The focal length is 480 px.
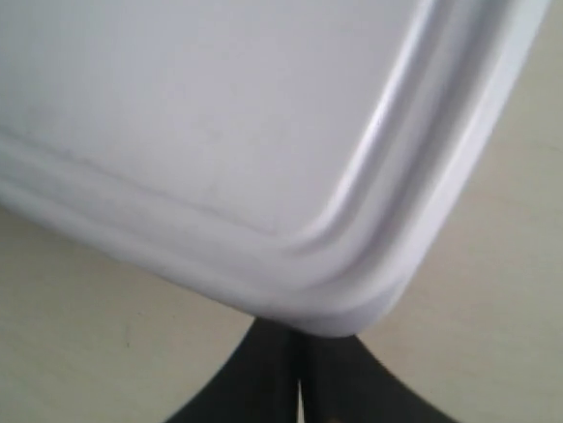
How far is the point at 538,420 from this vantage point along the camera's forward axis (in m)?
0.136

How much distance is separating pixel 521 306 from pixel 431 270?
0.99 inches

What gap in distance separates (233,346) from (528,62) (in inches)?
4.95

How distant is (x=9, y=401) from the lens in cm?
20.7

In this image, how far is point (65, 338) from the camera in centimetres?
19.2

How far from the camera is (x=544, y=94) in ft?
0.410

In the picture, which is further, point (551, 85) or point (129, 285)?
point (129, 285)

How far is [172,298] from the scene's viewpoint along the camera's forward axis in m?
0.173

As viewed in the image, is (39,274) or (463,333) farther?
(39,274)

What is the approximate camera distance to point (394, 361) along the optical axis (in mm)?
148

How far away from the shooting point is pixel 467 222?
0.135 meters

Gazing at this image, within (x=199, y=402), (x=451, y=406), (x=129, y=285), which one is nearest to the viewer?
(x=199, y=402)

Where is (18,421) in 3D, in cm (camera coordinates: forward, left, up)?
(20.6, 10.9, -8.7)

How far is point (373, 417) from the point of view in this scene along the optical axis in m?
0.066

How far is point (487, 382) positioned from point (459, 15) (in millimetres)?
105

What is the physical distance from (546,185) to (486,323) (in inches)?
1.66

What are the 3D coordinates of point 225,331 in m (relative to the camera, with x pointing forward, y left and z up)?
(0.167, 0.019, -0.041)

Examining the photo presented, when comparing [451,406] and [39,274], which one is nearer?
[451,406]

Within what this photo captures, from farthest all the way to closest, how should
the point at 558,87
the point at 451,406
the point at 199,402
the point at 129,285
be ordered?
the point at 129,285, the point at 451,406, the point at 558,87, the point at 199,402

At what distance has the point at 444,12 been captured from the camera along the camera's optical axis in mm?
133

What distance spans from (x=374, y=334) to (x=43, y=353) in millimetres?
134

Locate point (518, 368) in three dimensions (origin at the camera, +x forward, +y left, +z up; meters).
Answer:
(0.136, -0.067, -0.044)
